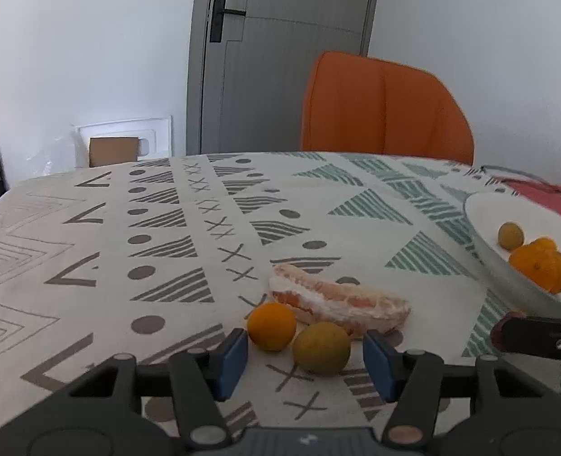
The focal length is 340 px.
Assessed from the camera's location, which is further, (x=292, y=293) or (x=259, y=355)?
(x=292, y=293)

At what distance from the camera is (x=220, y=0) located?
4.060 ft

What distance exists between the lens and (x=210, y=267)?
0.211 metres

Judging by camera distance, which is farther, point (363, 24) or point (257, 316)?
point (363, 24)

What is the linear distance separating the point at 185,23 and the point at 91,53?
1.453 ft

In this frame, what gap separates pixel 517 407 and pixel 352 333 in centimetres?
11.7

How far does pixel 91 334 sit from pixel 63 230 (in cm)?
13.2

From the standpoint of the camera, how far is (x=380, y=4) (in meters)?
1.379

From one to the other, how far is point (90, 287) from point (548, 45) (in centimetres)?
115.7

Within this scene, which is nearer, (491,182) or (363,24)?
(491,182)

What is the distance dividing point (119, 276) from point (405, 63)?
149.1cm

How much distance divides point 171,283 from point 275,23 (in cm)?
153.4

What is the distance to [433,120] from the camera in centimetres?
75.1

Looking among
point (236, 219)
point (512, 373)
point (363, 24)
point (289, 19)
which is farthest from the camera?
point (363, 24)

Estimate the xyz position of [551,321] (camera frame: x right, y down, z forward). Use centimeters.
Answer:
(13.1, 4.3, 11.9)

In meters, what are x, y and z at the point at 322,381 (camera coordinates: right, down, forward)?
(0.020, 0.074, 0.149)

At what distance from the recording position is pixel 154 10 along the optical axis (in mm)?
1180

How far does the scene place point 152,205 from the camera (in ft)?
0.935

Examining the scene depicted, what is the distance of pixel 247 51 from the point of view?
1400mm

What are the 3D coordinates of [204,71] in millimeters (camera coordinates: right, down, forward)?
(-356, -717, 1393)

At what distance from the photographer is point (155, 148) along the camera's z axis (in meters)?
1.478

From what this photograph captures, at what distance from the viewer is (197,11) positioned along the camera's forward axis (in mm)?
1233

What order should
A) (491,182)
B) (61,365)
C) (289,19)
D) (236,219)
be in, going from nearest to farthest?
(61,365), (236,219), (491,182), (289,19)
